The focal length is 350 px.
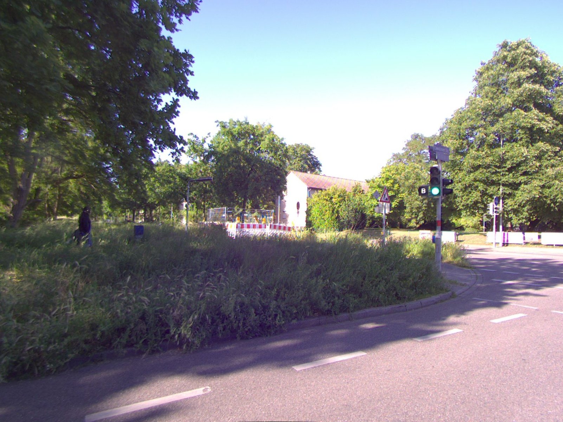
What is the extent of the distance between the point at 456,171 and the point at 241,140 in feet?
61.9

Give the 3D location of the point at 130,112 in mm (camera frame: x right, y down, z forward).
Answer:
(-2165, -1357, 4956)

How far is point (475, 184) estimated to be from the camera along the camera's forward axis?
2844cm

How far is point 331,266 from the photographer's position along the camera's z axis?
6.61 meters

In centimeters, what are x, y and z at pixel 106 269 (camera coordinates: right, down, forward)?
(-278, 89, 547)

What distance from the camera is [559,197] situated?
23700mm

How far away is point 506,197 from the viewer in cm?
2760

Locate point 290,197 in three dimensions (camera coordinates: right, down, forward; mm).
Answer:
(1510, -2299, 60677)

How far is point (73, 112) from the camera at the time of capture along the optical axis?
628 cm

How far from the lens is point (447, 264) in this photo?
12431mm

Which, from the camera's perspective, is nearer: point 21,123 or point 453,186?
point 21,123

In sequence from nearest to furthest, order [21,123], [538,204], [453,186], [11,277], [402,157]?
[11,277] → [21,123] → [538,204] → [453,186] → [402,157]

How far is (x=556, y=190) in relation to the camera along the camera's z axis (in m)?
23.7

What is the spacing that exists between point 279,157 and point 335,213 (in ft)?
45.8

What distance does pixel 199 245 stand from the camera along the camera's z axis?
7859mm

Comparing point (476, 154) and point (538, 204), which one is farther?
point (476, 154)

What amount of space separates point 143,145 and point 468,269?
10.8 metres

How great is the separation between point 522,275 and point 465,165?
812 inches

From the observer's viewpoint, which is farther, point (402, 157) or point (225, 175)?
point (402, 157)

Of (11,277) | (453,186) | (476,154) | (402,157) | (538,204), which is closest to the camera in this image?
(11,277)

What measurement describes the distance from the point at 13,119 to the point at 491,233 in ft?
96.6

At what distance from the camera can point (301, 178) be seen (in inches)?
2290

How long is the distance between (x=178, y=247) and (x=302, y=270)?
2982 mm
